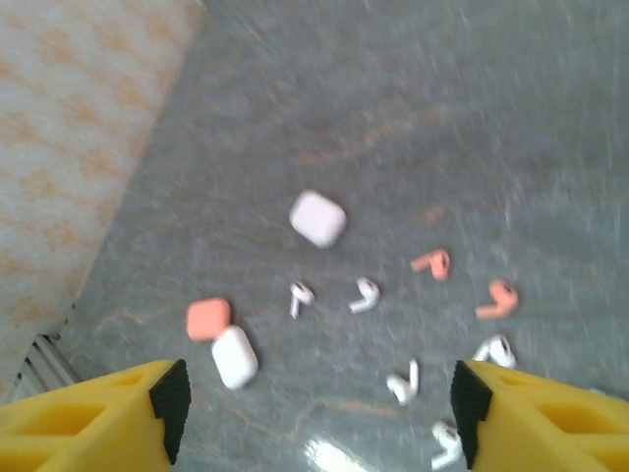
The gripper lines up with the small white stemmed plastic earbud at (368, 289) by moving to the right.
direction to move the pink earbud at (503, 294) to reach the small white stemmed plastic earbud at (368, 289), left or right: left
